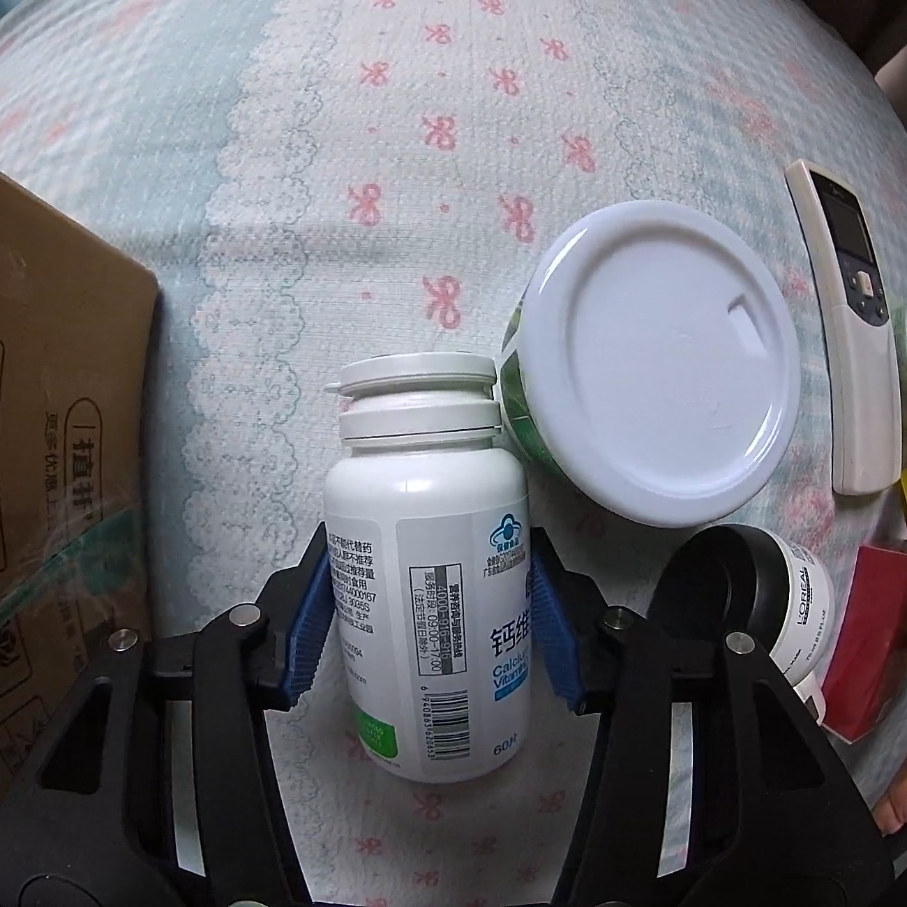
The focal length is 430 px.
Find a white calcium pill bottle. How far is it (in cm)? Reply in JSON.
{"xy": [427, 559], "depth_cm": 8.2}
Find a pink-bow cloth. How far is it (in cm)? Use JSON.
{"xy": [364, 140], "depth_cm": 11.8}
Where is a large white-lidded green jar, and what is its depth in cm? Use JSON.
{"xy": [657, 363], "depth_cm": 7.4}
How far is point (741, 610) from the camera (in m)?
0.08
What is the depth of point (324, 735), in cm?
11.8
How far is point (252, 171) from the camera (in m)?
0.12
